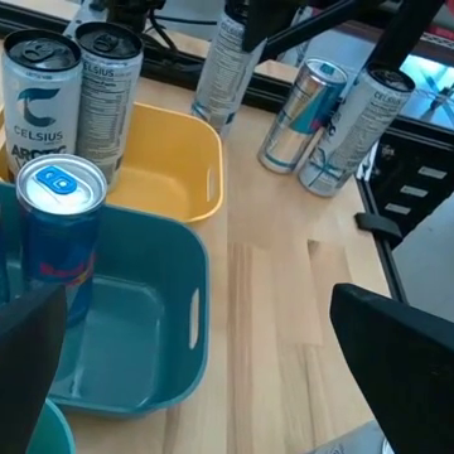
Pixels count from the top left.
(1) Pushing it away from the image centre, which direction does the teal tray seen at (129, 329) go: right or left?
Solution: left
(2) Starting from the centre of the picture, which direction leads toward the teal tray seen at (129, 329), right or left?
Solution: left
